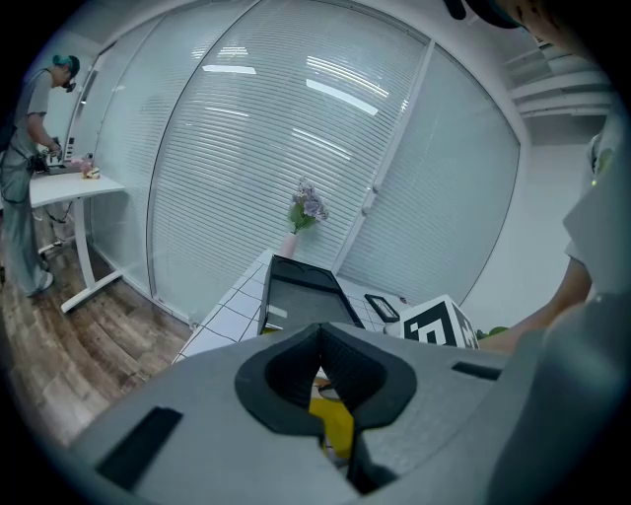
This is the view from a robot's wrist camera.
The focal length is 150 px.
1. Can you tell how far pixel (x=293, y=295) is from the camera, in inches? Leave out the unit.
12.6
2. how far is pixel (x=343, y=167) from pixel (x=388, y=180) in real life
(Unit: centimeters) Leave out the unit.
21.1
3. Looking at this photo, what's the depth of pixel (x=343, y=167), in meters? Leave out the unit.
0.564
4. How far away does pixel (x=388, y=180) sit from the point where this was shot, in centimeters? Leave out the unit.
58.2
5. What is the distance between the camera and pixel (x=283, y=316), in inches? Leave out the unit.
10.0
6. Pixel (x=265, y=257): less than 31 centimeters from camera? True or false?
False.
